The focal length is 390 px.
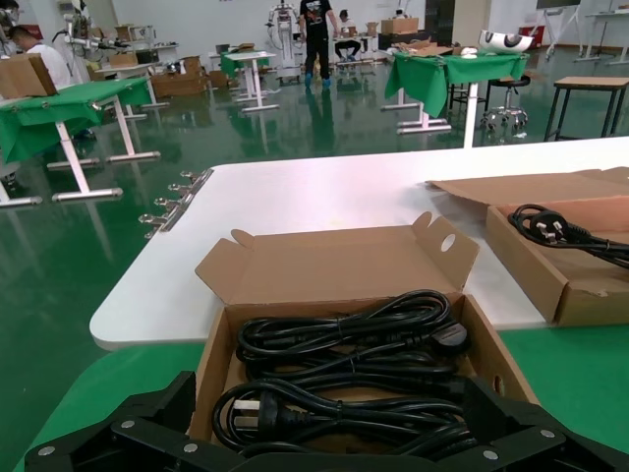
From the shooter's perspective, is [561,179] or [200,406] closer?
[200,406]

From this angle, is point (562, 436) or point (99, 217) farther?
point (99, 217)

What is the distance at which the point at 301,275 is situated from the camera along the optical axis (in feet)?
1.437

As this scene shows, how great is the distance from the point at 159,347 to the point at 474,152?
71.6cm

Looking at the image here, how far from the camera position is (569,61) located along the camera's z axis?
18.066 ft

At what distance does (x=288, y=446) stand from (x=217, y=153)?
11.685 feet

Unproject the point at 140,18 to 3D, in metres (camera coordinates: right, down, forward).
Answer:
(-2.750, -3.447, 6.099)

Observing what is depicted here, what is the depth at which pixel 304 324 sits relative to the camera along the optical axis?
1.180ft

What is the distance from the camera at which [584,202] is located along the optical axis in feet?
1.620

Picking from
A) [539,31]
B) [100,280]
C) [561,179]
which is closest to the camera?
[561,179]

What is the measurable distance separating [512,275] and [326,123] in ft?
13.250

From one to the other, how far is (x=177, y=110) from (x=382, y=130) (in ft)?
10.909

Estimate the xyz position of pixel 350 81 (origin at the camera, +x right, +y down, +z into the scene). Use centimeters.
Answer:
(61.0, -242.2, 610.6)

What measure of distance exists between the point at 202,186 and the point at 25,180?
3.549 metres

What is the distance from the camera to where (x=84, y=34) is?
5.021 meters

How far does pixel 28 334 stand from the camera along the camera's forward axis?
63.00 inches

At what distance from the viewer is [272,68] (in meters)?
6.316

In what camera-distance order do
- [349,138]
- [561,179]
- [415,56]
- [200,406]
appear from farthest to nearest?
[349,138], [415,56], [561,179], [200,406]

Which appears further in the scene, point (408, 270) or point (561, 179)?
point (561, 179)

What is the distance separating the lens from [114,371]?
36.9 centimetres

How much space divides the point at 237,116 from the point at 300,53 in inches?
82.95

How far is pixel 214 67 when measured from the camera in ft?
20.904

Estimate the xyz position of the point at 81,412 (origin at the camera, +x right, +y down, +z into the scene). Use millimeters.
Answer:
(-200, 155, 331)
